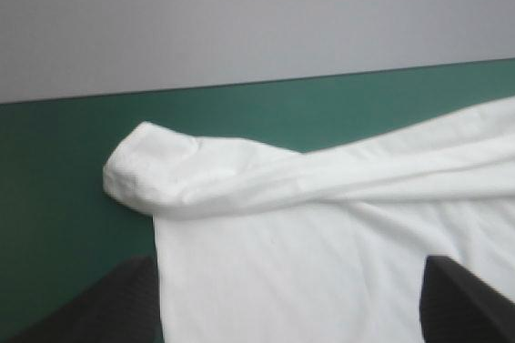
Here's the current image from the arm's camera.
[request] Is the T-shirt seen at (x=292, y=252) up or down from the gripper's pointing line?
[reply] down
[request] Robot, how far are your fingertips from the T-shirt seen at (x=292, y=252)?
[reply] around 25.0 cm
